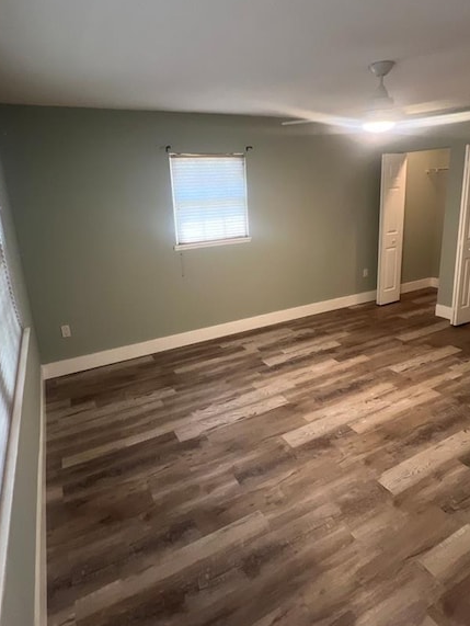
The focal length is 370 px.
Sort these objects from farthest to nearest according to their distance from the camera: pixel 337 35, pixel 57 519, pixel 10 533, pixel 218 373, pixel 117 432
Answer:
pixel 218 373
pixel 117 432
pixel 57 519
pixel 337 35
pixel 10 533

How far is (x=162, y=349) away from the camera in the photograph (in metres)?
4.05

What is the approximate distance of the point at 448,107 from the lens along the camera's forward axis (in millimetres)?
3340

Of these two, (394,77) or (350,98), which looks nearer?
(394,77)

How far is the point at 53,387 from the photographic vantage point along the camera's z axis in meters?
3.45

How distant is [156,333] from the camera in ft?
13.1

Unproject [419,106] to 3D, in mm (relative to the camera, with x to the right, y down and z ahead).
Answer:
(1722, -1931, 3205)

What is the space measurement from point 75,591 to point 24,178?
9.62 feet

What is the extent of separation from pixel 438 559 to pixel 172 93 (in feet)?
10.8

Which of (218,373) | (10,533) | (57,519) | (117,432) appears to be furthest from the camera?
(218,373)

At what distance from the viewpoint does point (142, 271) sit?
377 centimetres

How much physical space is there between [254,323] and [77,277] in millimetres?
2007

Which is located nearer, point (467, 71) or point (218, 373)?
point (467, 71)

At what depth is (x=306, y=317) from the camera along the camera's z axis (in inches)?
186

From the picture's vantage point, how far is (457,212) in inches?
156

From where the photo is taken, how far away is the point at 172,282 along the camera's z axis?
3925 mm

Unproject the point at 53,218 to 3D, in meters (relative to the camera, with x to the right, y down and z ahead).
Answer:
(-1.61, -0.86, 3.31)

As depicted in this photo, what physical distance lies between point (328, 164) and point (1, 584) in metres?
4.44

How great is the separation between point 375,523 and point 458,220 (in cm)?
340

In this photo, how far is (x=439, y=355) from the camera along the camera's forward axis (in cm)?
353

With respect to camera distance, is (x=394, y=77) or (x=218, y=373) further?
(x=218, y=373)

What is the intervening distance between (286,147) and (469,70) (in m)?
2.05

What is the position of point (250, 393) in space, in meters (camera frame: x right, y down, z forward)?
(0.14, 0.64, 3.18)
